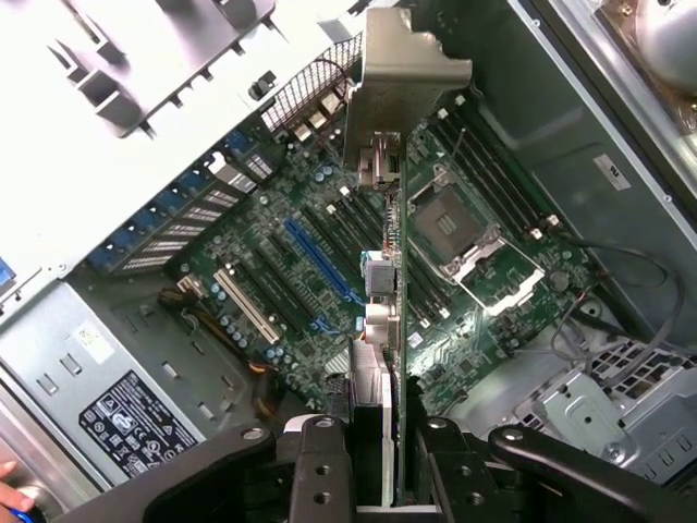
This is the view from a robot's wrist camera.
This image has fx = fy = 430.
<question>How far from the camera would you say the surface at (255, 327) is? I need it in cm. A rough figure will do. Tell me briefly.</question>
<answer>Estimated at 41 centimeters.</answer>
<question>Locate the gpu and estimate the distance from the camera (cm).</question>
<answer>(399, 274), 13 centimeters</answer>
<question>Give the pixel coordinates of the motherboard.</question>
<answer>(315, 218)</answer>
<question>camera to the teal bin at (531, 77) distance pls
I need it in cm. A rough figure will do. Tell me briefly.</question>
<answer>I don't see a teal bin.</answer>
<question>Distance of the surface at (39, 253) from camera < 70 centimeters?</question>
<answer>yep</answer>
